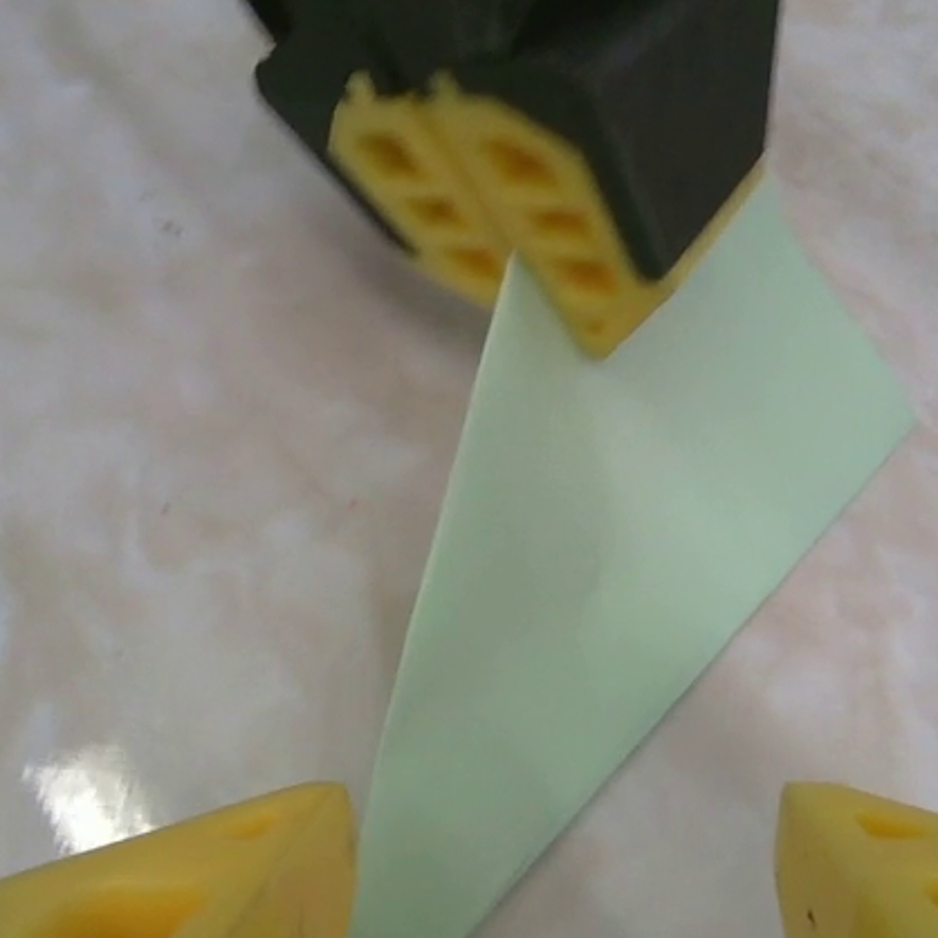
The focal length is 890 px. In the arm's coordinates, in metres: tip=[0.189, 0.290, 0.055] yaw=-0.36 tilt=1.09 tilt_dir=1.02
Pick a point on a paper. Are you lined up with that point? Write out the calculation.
Paper: at (746, 416)
Where the gripper would land, going straight down: (458, 902)
Offset right in the image ~ 0.056 m
Offset up in the image ~ 0.100 m
Image right, in the arm's axes = (cos(yaw), sin(yaw)) = (cos(-0.36), sin(-0.36)) = (0.936, -0.352)
Image up, in the arm's axes = (-sin(yaw), cos(yaw)) = (0.352, 0.936)
Move = offset right * image right + offset up * image up = 0.056 * (0.936, -0.352) + 0.100 * (0.352, 0.936) = (0.088, 0.074) m
Goal = tip + move = (0.189, 0.290) + (0.088, 0.074) = (0.277, 0.364) m
Length of the move = sqrt(0.088**2 + 0.074**2) = 0.115 m
Lined up (within 0.02 m)? 0.115 >= 0.02, so no
